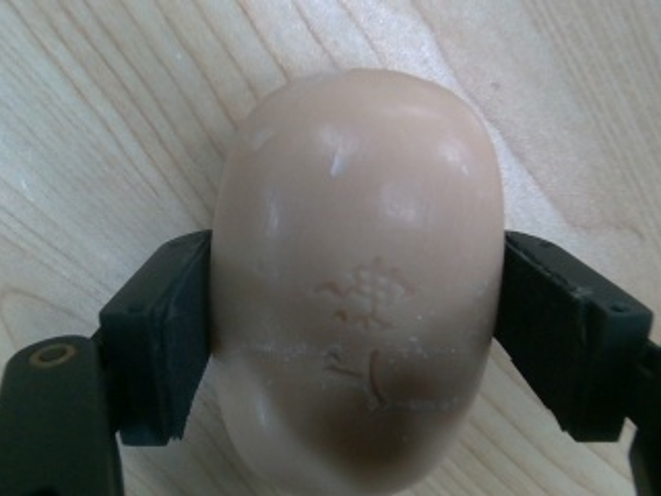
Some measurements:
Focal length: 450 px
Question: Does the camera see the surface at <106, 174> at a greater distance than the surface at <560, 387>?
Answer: Yes.

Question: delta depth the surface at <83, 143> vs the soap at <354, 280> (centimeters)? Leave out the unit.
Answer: 2.1

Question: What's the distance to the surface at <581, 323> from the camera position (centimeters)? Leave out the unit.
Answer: 6.9

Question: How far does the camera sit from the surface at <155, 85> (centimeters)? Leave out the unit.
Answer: 9.2

